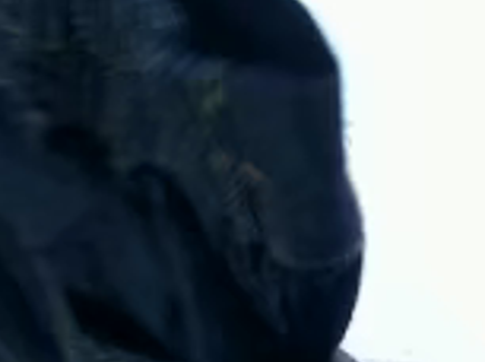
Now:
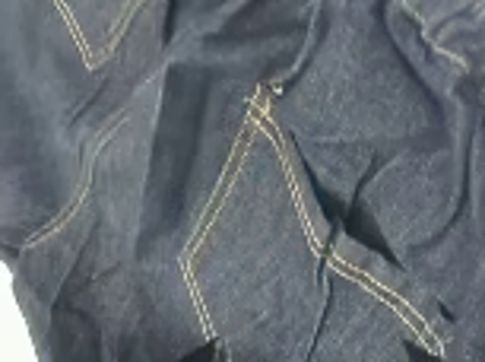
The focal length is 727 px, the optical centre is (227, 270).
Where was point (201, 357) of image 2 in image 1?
on the gripper
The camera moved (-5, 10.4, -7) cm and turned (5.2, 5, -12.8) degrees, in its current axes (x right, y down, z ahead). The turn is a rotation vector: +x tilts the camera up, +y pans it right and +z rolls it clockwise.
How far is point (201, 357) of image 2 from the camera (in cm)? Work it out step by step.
In image 1: it moves with the camera, so can't triangulate
Depth by eye ≈ 15.2 cm
